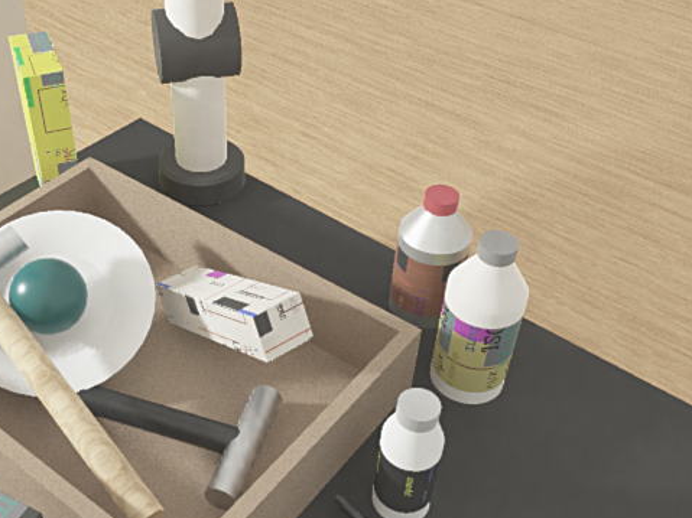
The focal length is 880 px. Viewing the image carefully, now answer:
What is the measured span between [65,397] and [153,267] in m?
0.247

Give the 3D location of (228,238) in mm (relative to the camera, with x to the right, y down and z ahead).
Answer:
(-109, -19, 811)

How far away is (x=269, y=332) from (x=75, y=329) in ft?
0.645

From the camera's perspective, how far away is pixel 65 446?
0.707 meters

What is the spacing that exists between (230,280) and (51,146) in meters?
0.267

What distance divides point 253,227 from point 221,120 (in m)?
0.119

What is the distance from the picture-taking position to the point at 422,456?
0.631 meters

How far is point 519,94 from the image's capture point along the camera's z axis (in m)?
2.428

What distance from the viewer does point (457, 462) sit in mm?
733

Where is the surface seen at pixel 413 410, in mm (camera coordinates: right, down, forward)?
(47, 106, 620)

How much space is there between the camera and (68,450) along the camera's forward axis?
70.4cm

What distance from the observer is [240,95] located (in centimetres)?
234.7

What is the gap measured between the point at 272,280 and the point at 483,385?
20.7cm

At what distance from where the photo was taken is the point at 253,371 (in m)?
0.785

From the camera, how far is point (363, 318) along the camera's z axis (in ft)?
2.475

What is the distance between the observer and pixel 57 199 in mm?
862

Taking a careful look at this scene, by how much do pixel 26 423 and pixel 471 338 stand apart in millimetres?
380

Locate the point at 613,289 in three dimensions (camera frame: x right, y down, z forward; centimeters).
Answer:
(53.9, 6.2, 185.9)
